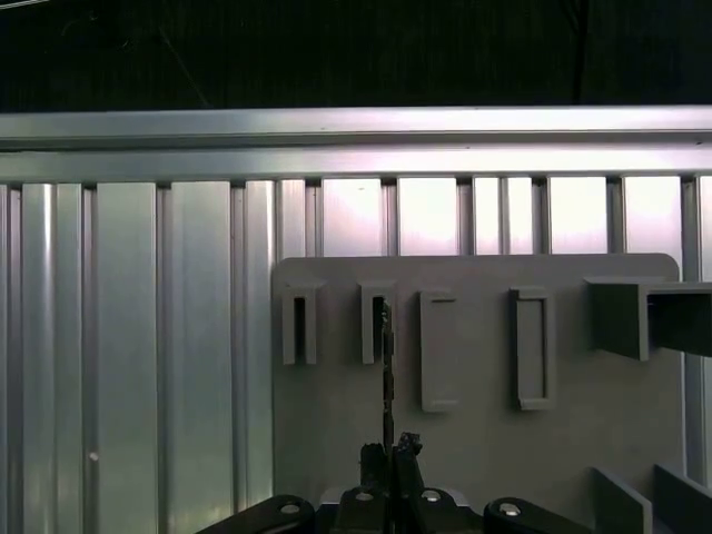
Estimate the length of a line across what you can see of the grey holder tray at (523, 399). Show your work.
Physical span ≈ 21.0 cm
Edge pixels: (274, 394), (681, 394)
Span in pixels = 681 − 274 = 407 px
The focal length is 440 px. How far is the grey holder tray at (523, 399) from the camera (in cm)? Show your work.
Depth = focal length × physical span / span in pixels = 440 × 21.0 / 407 = 22.7 cm
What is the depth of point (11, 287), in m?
0.230
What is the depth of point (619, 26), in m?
1.044
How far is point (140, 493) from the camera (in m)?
0.229
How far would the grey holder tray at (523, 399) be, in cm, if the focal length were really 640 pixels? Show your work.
Depth = focal length × physical span / span in pixels = 640 × 21.0 / 407 = 33.0 cm
